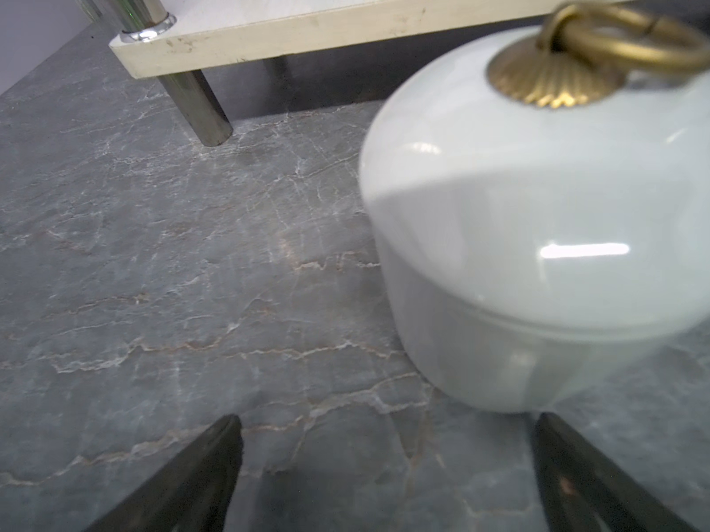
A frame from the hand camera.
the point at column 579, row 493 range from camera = 6.6cm
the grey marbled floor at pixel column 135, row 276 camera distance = 17.0cm
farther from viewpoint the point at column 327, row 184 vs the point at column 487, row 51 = The point at column 327, row 184
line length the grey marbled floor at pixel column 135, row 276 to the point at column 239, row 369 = 8.8cm
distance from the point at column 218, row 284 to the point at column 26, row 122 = 31.5cm
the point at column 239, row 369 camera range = 12.9cm
